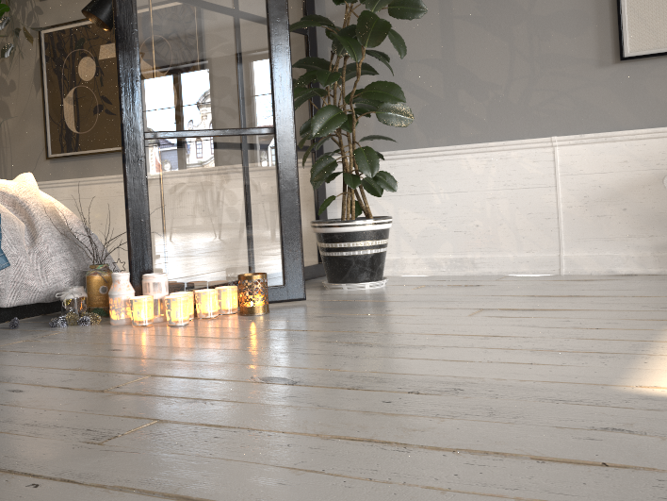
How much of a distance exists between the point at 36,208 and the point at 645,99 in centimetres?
248

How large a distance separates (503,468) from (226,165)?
2082 millimetres

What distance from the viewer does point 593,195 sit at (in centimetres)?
355

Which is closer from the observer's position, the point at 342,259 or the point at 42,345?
the point at 42,345

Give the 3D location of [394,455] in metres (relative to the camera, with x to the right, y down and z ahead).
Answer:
(0.09, 0.31, 1.30)

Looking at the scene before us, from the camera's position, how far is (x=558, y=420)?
1430mm

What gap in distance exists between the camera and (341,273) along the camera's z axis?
3526 millimetres

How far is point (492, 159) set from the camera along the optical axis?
3756mm

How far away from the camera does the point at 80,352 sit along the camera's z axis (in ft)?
7.88

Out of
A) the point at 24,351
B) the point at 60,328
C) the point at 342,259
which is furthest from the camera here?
the point at 342,259

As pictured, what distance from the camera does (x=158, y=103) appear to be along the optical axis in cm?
302

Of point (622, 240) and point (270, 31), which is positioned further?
point (622, 240)

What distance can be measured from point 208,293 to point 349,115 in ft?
3.58

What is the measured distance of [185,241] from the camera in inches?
121

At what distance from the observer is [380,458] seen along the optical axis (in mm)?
1291

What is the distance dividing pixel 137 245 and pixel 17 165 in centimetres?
269

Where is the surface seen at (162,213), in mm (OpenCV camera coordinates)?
(-624, -135, 3041)

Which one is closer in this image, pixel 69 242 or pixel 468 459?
pixel 468 459

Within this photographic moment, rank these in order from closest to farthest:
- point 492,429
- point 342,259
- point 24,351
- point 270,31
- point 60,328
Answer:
point 492,429 → point 24,351 → point 60,328 → point 270,31 → point 342,259

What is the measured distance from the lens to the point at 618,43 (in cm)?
344

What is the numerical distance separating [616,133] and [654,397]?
84.5 inches

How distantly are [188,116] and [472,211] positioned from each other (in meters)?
1.44

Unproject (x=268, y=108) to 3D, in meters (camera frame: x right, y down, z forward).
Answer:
(-0.24, -0.54, 3.12)
